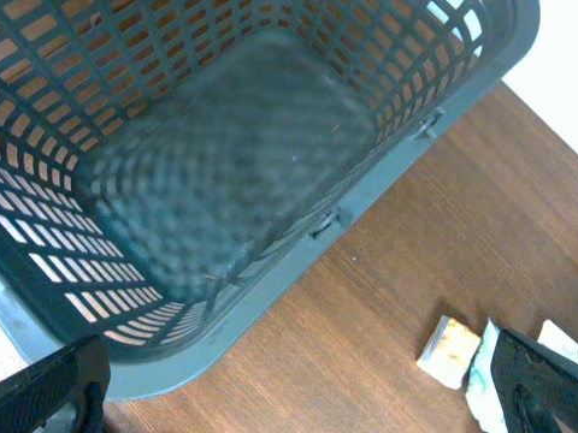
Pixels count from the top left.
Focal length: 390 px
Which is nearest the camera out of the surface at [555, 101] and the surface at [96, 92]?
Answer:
surface at [96, 92]
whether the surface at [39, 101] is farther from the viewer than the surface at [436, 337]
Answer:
No.
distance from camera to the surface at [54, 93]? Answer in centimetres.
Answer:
37.5
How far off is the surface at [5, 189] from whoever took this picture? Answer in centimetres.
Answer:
30.6
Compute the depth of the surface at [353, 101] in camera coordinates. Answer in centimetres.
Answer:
53.6
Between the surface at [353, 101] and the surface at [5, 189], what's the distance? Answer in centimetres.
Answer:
40.7
